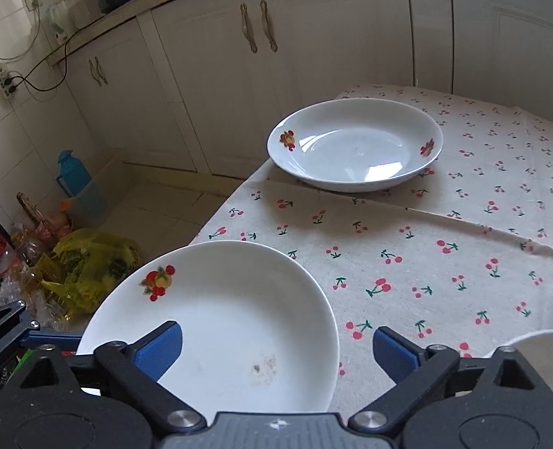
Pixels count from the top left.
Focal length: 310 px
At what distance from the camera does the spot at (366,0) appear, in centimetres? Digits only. 52.6
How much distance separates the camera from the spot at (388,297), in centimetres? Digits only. 20.5
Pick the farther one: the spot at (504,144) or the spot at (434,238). spot at (504,144)
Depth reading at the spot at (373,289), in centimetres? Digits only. 21.2
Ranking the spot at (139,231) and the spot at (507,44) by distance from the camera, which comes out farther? spot at (139,231)
